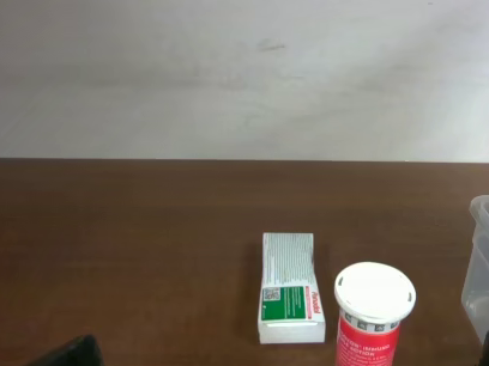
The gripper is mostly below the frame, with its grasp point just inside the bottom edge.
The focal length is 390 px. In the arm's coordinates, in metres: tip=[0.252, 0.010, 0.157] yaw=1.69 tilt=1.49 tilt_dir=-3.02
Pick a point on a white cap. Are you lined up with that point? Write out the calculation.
White cap: at (374, 287)
Where the gripper would land if lowered straight down: below the image
Error right in the image ≈ 0.035 m
Error up in the image ≈ 0.061 m
Image right, in the arm's axes = (cos(yaw), sin(yaw)) = (cos(1.69), sin(1.69)) = (-0.119, 0.993)
Image up, in the arm's axes = (-sin(yaw), cos(yaw)) = (-0.993, -0.119)
Move = error right × image right + error up × image up = 0.035 × (-0.119, 0.993) + 0.061 × (-0.993, -0.119) = (-0.065, 0.027) m
New position = tip + move = (0.252, 0.010) + (-0.065, 0.027) = (0.187, 0.037) m
Length of the move = √((-0.065)² + 0.027²) = 0.070 m
Lined up (within 0.02 m)? 0.070 ≥ 0.02, so no
